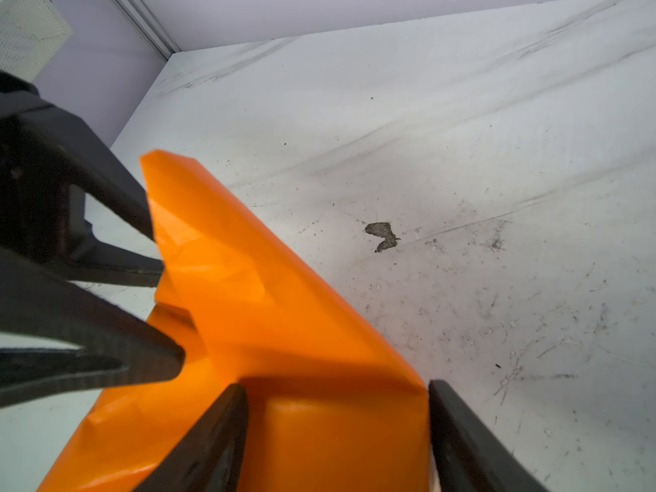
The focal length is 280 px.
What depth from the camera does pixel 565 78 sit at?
9.20 inches

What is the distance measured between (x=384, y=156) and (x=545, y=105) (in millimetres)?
142

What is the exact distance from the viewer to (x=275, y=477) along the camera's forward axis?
0.270 ft

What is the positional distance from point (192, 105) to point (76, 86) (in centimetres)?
21.0

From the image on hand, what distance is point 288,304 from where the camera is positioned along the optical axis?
0.081m

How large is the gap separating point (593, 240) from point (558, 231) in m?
0.020

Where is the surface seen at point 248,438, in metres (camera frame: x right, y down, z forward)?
(-0.024, 0.055, 0.087)

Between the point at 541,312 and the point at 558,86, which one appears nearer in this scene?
the point at 541,312

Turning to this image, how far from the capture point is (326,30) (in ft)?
1.297

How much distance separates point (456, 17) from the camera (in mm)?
308

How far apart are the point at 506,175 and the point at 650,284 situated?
10.9 centimetres

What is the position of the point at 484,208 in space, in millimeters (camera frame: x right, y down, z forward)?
(126, -29, 220)

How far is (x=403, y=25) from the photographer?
13.23 inches

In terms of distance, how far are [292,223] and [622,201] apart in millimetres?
261

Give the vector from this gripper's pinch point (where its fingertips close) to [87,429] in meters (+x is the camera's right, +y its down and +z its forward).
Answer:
(-0.089, 0.015, 0.009)

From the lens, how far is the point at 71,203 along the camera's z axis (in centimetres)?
11.0

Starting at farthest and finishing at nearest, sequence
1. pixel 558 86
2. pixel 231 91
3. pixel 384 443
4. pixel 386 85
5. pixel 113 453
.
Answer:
pixel 231 91 > pixel 386 85 > pixel 558 86 > pixel 113 453 > pixel 384 443

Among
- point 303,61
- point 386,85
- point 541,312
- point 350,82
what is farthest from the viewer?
point 303,61

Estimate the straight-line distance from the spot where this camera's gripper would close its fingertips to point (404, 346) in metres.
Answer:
0.124

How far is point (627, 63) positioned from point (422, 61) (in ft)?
0.567

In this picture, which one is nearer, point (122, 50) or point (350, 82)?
point (350, 82)

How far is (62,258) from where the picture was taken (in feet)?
0.393

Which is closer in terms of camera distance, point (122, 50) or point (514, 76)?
point (514, 76)

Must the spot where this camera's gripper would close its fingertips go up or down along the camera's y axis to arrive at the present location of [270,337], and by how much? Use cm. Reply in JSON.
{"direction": "up", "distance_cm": 2.3}

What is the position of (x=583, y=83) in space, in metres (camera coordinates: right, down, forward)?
(0.218, -0.130, 0.227)

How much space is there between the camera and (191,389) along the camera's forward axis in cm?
10.1

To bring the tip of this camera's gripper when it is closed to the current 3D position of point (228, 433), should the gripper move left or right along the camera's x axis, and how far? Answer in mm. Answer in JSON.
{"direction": "left", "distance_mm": 30}
